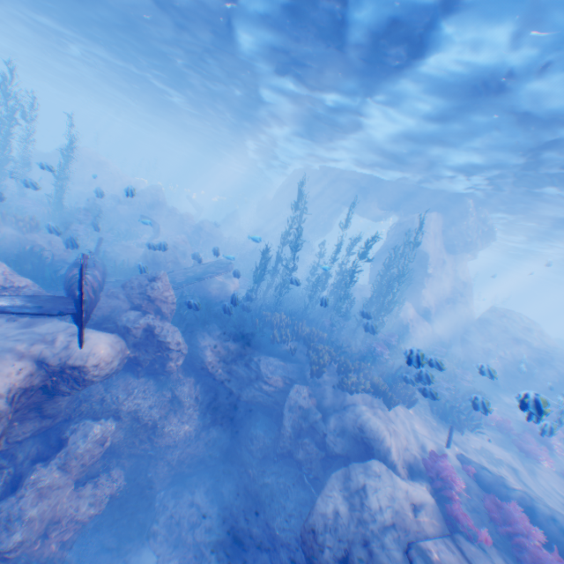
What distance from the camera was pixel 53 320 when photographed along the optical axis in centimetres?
843

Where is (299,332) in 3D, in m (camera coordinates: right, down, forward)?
(0.82, 2.41, 13.39)

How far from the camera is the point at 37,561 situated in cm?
711

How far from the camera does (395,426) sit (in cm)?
994

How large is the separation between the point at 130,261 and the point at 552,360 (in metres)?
27.5

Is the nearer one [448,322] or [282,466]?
[282,466]

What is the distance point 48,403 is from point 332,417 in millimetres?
8711

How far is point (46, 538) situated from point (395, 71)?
1884 centimetres

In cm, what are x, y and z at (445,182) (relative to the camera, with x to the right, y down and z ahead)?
(1245, -755, 2147)

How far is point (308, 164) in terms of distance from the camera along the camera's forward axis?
32.1m

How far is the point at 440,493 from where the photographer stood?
839 centimetres

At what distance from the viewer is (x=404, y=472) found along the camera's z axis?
28.2ft

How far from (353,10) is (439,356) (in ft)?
58.0

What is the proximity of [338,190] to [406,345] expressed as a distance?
18.4 m

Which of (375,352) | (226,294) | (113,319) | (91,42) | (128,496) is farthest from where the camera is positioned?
(91,42)

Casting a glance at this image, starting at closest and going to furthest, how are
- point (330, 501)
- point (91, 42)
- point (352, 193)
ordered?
point (330, 501), point (91, 42), point (352, 193)

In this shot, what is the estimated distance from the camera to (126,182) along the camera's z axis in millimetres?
31453

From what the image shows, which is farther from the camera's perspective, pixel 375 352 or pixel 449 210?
pixel 449 210

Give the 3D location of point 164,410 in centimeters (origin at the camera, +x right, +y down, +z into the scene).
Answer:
(-423, 461, 1013)

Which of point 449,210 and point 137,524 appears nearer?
point 137,524

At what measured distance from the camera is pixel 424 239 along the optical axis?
21.8 meters

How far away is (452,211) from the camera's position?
937 inches

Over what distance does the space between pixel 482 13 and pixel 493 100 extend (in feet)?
13.4
